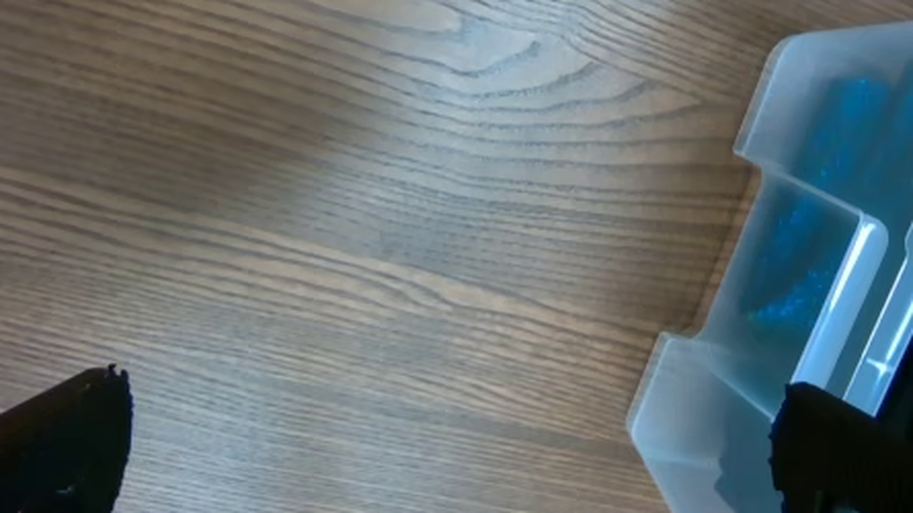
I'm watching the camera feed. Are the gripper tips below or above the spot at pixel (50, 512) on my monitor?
above
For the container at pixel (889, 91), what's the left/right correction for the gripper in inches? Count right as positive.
8.2
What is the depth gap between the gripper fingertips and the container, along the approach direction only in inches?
9.0
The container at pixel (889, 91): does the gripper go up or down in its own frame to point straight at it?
down
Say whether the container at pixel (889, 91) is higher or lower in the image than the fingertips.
higher
